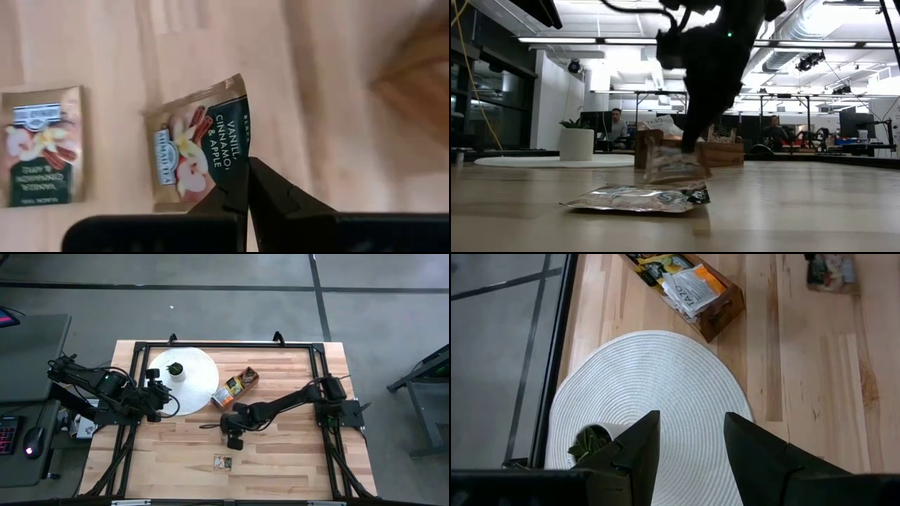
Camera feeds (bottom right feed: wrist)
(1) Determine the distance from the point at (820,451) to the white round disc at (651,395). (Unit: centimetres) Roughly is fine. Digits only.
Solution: 24
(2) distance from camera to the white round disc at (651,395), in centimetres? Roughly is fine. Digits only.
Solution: 38
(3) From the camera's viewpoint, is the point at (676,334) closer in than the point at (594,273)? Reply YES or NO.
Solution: YES
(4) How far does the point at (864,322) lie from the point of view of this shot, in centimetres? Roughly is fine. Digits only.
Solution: 30
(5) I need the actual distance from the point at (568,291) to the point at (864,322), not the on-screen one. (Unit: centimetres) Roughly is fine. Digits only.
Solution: 53
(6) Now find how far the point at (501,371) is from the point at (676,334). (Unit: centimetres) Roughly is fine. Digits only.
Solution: 210
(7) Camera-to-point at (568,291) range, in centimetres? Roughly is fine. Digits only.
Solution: 51
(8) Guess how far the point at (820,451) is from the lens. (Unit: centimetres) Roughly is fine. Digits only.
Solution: 28
